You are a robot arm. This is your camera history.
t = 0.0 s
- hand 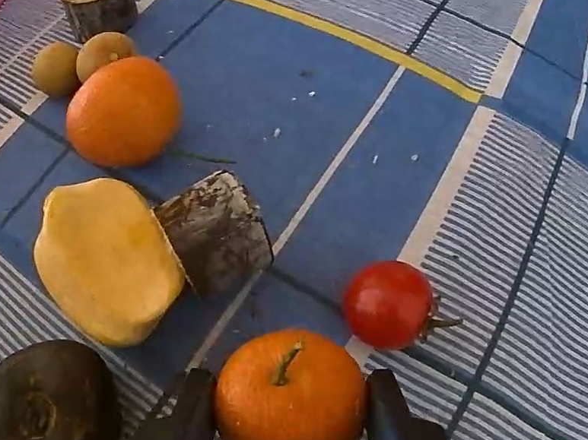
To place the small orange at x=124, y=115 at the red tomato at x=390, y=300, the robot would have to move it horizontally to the right in the image.
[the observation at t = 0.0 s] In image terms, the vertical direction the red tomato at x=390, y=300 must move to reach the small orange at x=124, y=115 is up.
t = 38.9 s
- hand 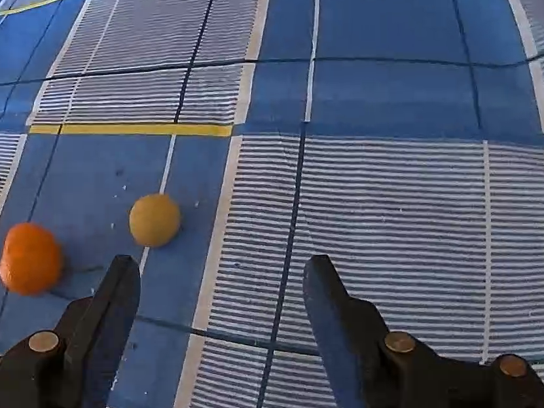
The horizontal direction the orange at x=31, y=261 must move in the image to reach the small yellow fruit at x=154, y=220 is right.
